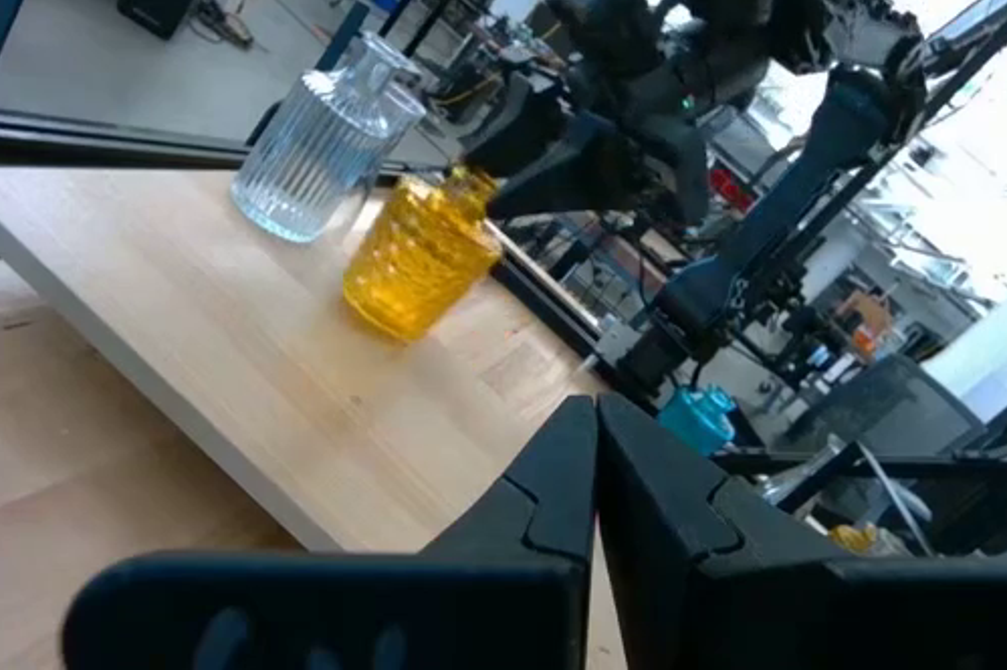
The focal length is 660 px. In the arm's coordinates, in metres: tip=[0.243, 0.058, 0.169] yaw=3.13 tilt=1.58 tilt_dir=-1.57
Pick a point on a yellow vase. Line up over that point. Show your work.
Yellow vase: pixel (426, 253)
Spot straight below the gripper: below the image
Error right in the image: about -0.037 m
Error up in the image: about 0.257 m
Image right, in the arm's axes = (cos(yaw), sin(yaw)) = (cos(3.13), sin(3.13)) = (-1.000, 0.012)
Image up, in the arm's axes = (-sin(yaw), cos(yaw)) = (-0.012, -1.000)
Move = error right * image right + error up * image up = -0.037 * (-1.000, 0.012) + 0.257 * (-0.012, -1.000) = (0.034, -0.257) m
Target = tip + move = (0.243, 0.058) + (0.034, -0.257) = (0.277, -0.199) m
Length of the move = sqrt(0.034^2 + (-0.257)^2) = 0.259 m
Lined up before moving (within 0.02 m)? 0.259 >= 0.02, so no
